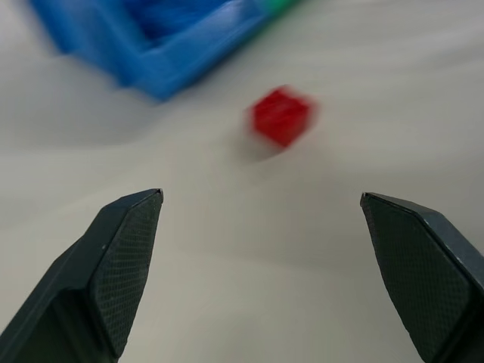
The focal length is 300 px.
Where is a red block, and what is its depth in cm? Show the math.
Position in the image: (281, 116)
Endpoints: (254, 104), (306, 129)
Size in pixels = √((306 - 254)² + (129 - 104)²) = 58 px
True size ≈ 3.7 cm
Distance = focal length × true size / size in pixels = 300 × 3.7 / 58 = 19.1 cm
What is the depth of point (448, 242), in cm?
6.5
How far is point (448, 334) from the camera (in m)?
0.062
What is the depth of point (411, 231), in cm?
7.3
